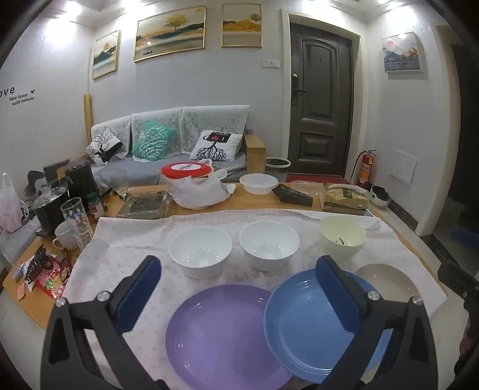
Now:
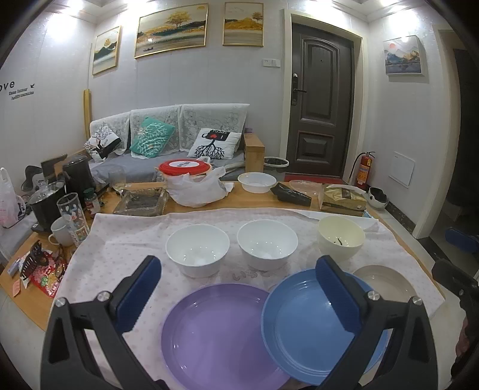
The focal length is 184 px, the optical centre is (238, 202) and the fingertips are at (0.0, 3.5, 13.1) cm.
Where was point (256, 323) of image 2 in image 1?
[259, 323]
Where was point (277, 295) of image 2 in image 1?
[279, 295]
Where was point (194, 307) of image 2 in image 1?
[198, 308]
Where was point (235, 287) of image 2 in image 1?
[238, 288]
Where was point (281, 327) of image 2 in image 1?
[283, 327]
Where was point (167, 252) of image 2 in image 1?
[171, 254]
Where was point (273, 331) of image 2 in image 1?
[276, 331]
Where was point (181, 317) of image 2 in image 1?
[185, 318]
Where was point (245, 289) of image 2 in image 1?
[247, 290]
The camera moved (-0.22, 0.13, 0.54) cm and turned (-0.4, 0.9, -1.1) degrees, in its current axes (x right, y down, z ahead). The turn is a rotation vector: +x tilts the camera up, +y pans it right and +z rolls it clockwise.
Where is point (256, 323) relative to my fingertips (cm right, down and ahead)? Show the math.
In image 1: (259, 323)
Lens distortion: too large to triangulate
Estimated depth ≈ 24.0 cm
Right of the camera ≈ 2.8 cm
Down from the camera ≈ 18.7 cm
From the fingertips = (right, down, depth) - fingertips = (2.8, 18.7, 24.0) - (0.0, 3.5, 13.1) = (2.8, 15.2, 10.9) cm
Between the fingers? no
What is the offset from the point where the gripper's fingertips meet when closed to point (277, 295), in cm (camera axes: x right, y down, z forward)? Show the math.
In image 1: (279, 295)
Lens distortion: too large to triangulate
Estimated depth ≈ 23.9 cm
Right of the camera ≈ 5.6 cm
Down from the camera ≈ 13.5 cm
From the fingertips = (right, down, depth) - fingertips = (5.6, 13.5, 23.9) - (0.0, 3.5, 13.1) = (5.6, 10.0, 10.8) cm
Between the fingers? no
